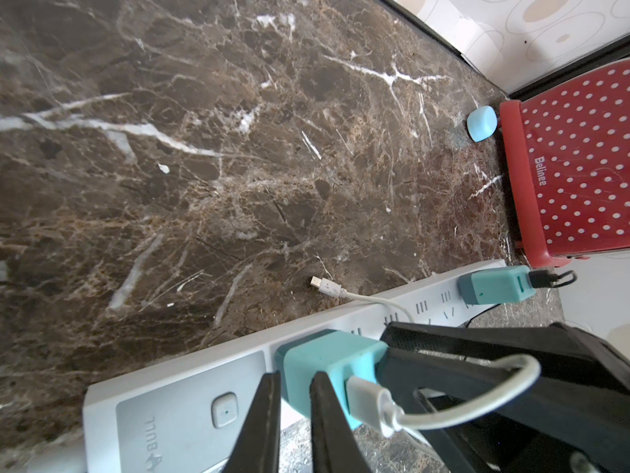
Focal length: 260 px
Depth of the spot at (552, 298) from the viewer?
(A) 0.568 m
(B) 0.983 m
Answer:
A
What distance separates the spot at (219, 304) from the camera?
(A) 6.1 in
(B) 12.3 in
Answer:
A
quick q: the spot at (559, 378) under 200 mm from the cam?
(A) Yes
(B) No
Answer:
A
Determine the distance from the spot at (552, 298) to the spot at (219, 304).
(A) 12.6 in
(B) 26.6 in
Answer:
B
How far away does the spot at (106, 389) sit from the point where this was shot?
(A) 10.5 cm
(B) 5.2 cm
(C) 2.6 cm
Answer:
A
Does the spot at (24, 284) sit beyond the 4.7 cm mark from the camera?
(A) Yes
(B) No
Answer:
A
